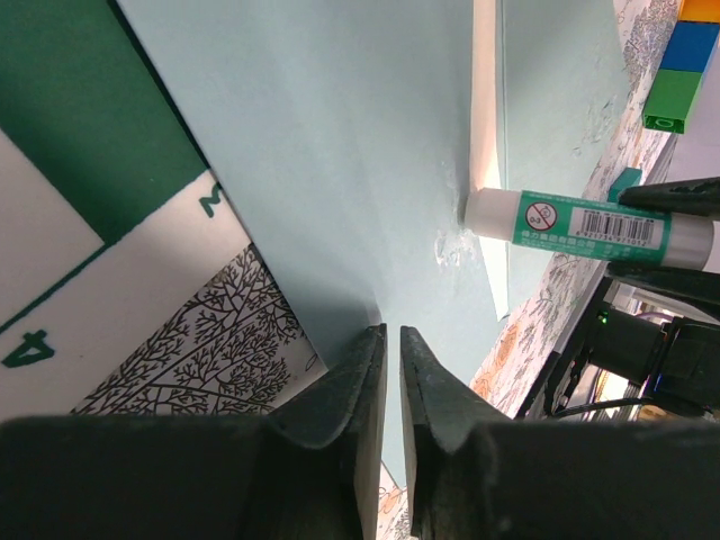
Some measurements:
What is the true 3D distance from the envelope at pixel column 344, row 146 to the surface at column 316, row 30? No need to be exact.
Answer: 25 mm
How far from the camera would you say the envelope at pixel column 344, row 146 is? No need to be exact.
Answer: 112 mm
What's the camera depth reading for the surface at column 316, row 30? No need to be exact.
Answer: 94 mm
